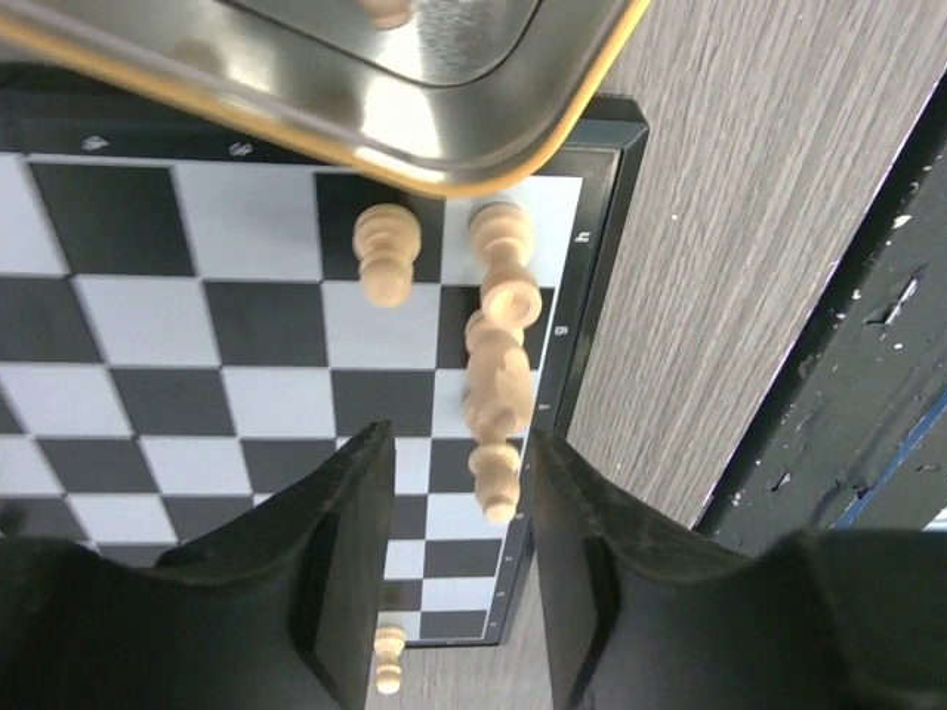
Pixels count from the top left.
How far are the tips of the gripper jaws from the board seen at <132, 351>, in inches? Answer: around 4.0 inches
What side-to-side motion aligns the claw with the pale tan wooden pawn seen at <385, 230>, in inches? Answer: left 0.7 inches
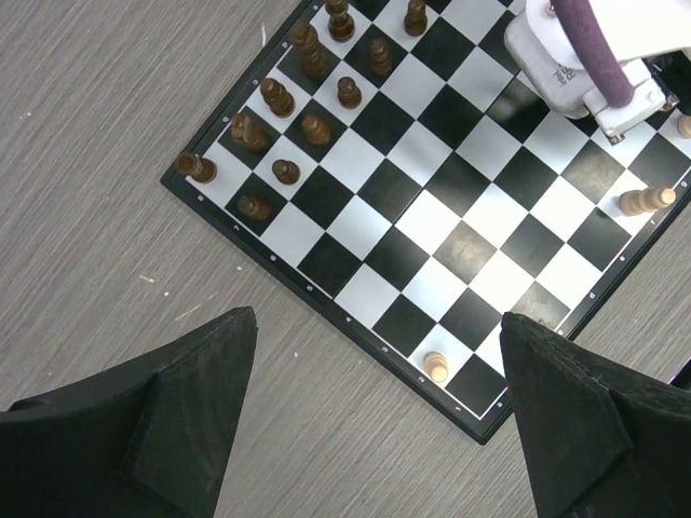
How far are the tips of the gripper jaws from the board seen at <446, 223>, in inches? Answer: around 6.8 inches
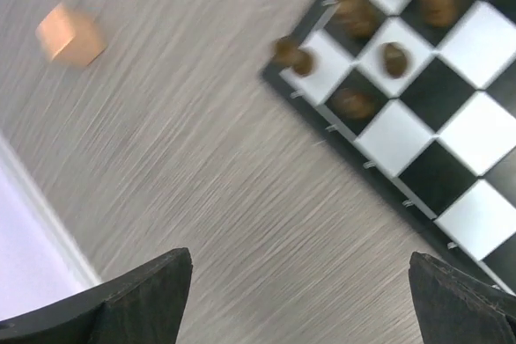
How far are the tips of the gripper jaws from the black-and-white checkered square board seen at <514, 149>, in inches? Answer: around 5.1 inches
